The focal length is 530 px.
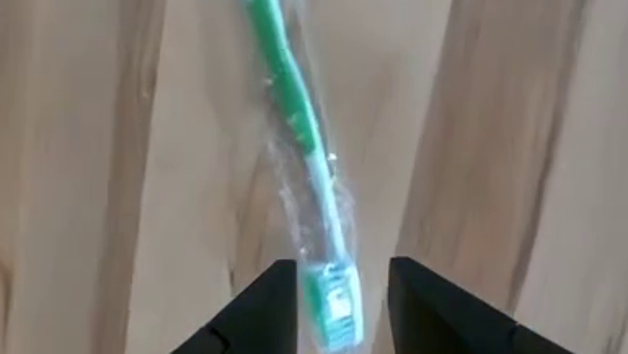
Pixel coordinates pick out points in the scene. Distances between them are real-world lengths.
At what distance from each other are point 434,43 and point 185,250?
107mm

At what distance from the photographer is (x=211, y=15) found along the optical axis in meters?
0.17

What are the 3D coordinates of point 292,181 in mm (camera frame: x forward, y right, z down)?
(175, -7, 2)

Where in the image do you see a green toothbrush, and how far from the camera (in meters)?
(283, 74), 0.165 meters

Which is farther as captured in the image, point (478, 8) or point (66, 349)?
point (66, 349)

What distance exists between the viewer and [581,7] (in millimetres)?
162

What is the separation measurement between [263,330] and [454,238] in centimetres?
11.6

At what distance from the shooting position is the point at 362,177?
6.83 inches

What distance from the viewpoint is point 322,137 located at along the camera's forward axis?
17.2 cm

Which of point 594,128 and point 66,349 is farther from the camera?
point 66,349

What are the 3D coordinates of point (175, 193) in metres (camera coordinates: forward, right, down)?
(0.178, -0.047, 0.006)

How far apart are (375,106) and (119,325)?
0.389ft

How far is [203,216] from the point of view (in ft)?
0.59

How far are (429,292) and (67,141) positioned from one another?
141mm

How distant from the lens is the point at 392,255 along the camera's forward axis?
177 millimetres

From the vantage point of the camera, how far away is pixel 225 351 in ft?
0.21

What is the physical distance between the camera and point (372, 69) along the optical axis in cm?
16.8
